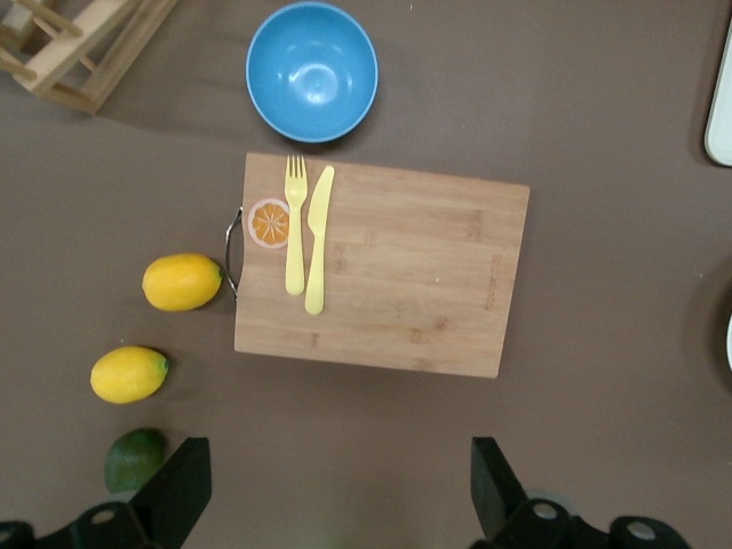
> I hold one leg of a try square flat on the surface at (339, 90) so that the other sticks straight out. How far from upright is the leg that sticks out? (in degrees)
18 degrees
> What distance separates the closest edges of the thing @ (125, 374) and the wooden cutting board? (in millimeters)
79 mm
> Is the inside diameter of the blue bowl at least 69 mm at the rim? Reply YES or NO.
YES
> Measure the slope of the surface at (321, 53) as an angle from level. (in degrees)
18 degrees
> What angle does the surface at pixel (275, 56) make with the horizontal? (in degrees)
43 degrees
